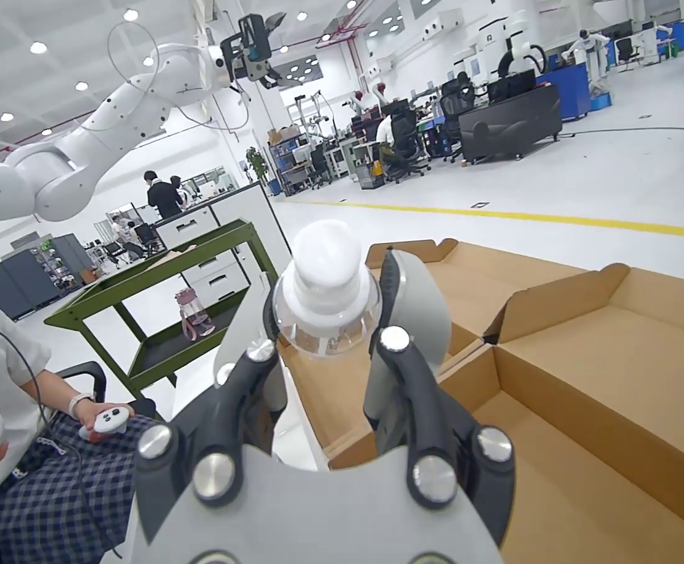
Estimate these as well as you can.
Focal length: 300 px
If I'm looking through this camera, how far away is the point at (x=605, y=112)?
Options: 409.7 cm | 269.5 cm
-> 409.7 cm
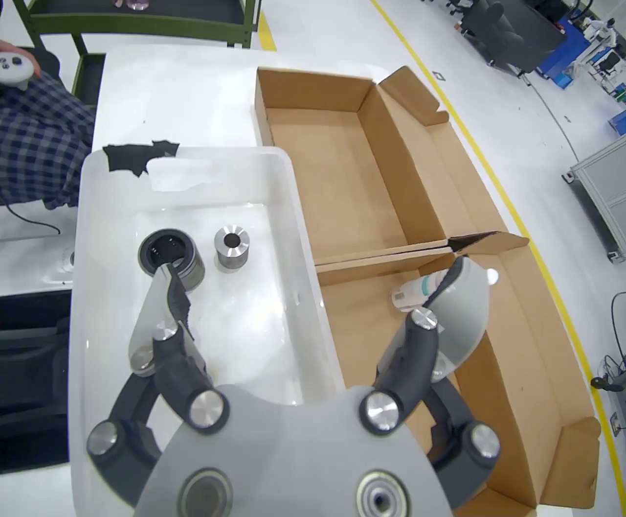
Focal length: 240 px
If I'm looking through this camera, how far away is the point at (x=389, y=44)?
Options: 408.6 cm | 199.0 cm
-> 199.0 cm
